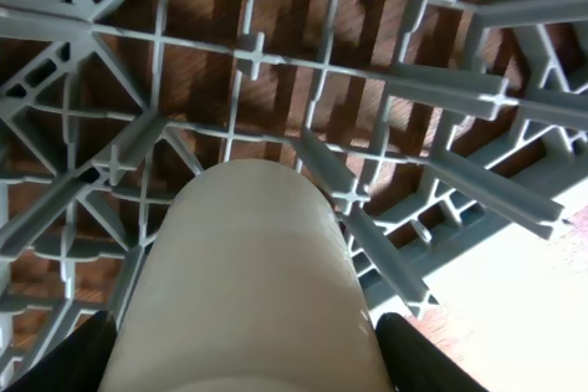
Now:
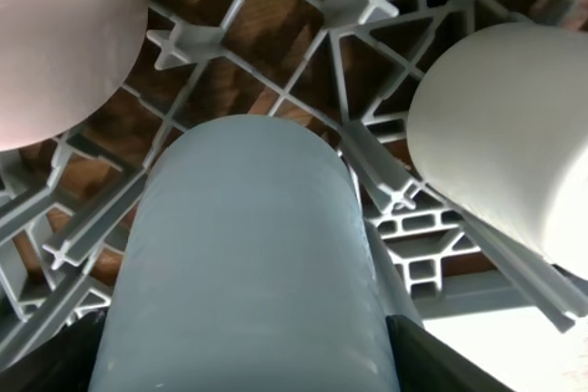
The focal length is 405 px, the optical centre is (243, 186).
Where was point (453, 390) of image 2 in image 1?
on the gripper
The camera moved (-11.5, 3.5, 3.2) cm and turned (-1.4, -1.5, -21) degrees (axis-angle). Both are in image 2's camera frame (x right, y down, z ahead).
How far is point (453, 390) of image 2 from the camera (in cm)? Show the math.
Match in image 1: it moves with the camera, so can't triangulate
Depth ~ 6.4 cm
